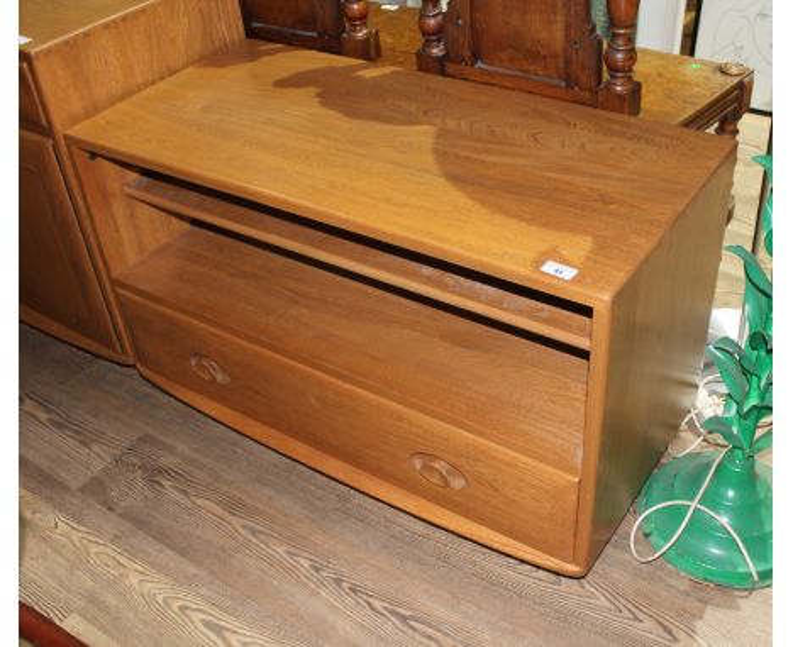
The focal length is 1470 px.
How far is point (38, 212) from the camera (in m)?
2.574
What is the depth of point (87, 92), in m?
2.425
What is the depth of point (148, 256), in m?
2.631
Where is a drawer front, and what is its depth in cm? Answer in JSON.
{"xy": [361, 431], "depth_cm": 234.3}
